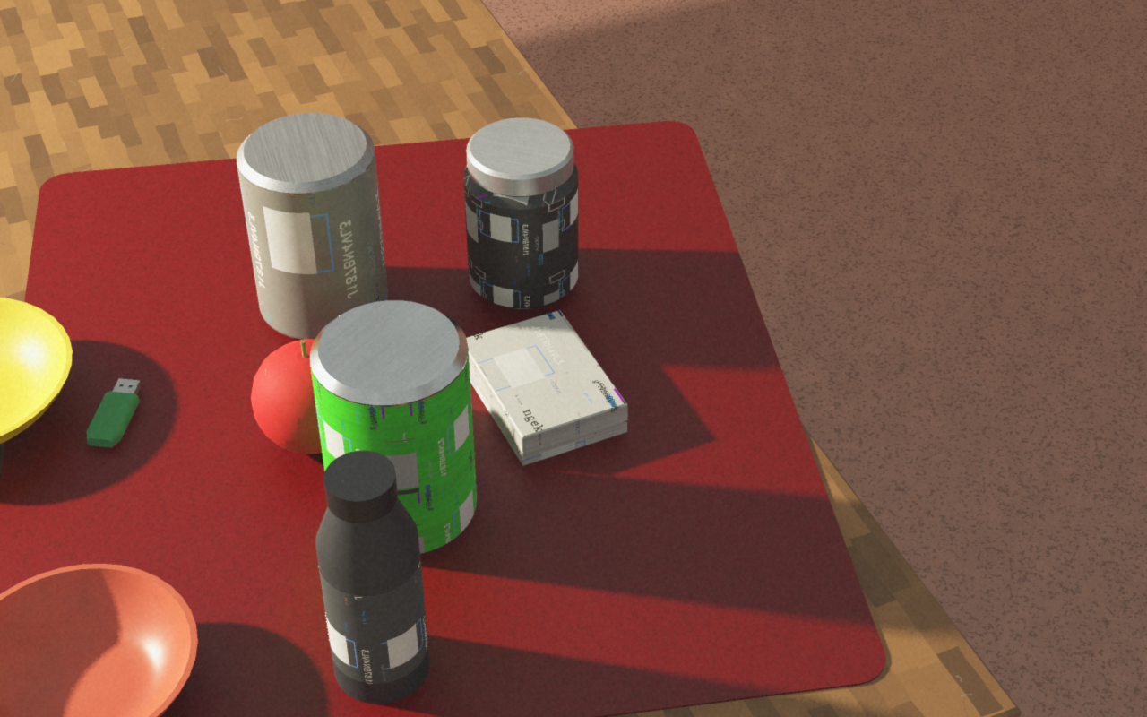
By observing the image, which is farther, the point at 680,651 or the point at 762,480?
the point at 762,480

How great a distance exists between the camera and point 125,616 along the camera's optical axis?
0.813 metres

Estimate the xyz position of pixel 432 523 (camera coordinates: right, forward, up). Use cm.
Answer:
(-6.9, 84.0, -8.0)

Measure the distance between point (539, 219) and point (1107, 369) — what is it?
135.6 cm

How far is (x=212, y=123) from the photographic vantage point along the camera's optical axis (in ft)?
3.761

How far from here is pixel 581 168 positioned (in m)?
1.104

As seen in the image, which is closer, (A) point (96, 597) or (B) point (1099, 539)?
(A) point (96, 597)

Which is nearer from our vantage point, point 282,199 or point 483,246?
point 282,199

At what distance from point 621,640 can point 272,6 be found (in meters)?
0.639

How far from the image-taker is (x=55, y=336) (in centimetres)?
94.5

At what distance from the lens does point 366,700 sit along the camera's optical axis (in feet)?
2.583

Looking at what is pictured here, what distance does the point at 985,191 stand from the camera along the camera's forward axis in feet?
7.886

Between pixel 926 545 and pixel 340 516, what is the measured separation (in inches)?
50.77

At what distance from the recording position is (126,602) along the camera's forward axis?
2.667 feet

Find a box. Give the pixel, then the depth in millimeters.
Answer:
(544, 387), 917 millimeters

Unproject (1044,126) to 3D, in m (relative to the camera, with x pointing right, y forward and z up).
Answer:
(0.688, 2.524, 0.338)

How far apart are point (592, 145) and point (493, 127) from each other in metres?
0.166

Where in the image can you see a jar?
[521,212]

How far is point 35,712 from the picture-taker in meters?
0.780
